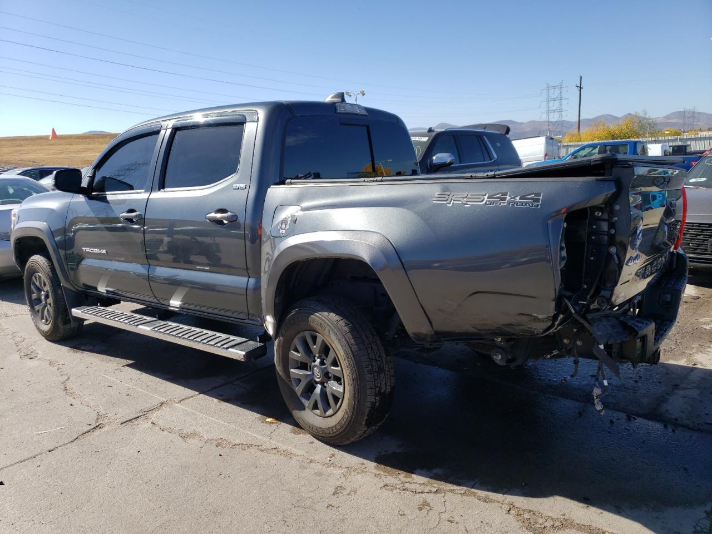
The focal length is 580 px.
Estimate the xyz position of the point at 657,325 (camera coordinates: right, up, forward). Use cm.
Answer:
(183, -35, 348)

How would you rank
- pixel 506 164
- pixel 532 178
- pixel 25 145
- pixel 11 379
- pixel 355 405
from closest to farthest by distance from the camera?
pixel 532 178, pixel 355 405, pixel 11 379, pixel 506 164, pixel 25 145

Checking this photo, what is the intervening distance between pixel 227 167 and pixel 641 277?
274cm

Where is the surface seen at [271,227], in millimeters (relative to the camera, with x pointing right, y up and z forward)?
(-538, 254, 3672)

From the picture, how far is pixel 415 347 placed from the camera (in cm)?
358

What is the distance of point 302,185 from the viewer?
11.7 ft

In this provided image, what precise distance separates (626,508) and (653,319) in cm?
124

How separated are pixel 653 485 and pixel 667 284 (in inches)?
49.2

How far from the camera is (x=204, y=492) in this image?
10.3ft

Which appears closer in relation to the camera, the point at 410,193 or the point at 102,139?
the point at 410,193

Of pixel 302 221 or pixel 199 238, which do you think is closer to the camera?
pixel 302 221

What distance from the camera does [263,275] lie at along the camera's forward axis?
12.2 ft

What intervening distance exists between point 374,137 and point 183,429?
2.63 meters

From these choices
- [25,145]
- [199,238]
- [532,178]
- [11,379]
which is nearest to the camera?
[532,178]

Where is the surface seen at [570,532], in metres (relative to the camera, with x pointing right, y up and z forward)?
(1.00, -1.24, 2.68)

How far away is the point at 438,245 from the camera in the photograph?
289cm

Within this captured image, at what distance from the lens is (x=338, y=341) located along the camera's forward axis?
3.32m

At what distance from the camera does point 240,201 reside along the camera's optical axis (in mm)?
3844

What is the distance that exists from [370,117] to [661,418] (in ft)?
10.0

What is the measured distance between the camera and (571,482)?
312 centimetres

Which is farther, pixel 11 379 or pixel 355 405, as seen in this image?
pixel 11 379

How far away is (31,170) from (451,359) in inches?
664

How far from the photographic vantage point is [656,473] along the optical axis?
10.4 ft
